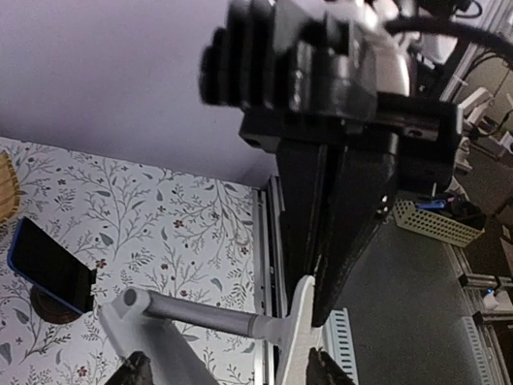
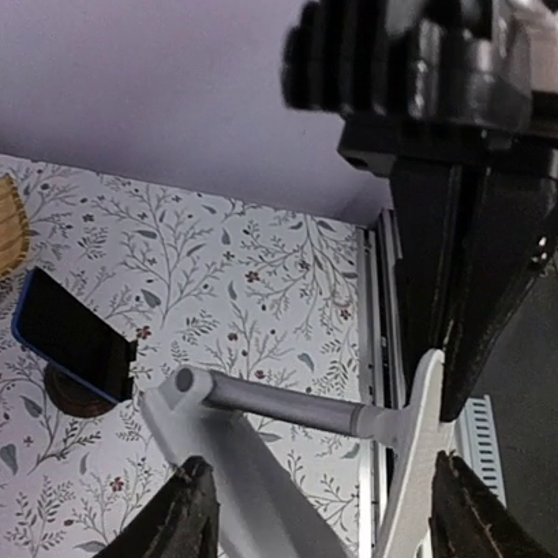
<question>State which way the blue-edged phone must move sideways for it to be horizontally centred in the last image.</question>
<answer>Right.</answer>
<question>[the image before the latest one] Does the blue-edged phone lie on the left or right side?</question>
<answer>Left.</answer>
